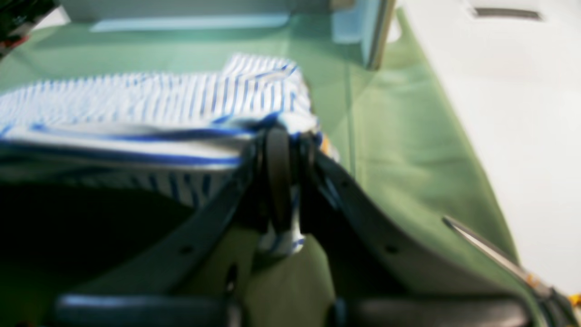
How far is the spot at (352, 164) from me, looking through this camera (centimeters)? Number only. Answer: 33.6
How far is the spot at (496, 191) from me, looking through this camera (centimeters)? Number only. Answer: 30.5
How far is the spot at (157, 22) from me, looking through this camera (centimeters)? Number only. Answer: 59.9
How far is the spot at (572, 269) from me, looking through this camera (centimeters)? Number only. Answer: 25.2
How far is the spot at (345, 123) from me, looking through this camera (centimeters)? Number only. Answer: 38.1
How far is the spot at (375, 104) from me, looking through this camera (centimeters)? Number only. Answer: 40.1
